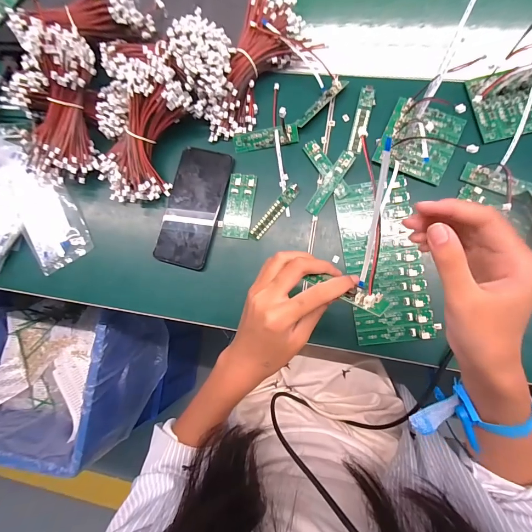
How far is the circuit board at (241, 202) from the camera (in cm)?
39.8
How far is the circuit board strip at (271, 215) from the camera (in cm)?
38.6
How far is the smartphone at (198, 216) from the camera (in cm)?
40.0
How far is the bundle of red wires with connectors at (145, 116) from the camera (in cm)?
38.8
